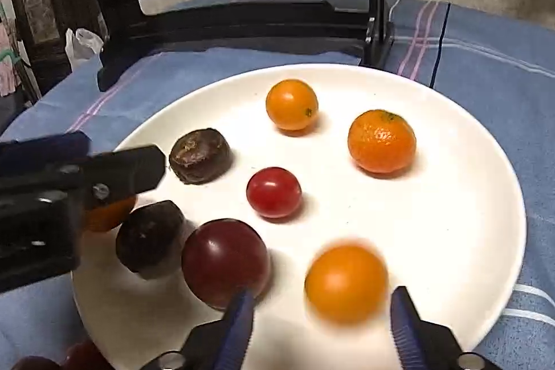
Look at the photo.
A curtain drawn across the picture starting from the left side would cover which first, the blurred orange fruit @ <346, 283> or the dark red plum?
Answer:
the dark red plum
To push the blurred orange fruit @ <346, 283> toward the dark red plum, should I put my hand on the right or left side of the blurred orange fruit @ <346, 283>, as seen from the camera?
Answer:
right
